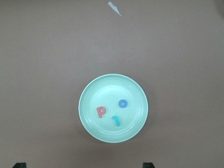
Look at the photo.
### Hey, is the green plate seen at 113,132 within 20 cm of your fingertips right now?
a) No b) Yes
a

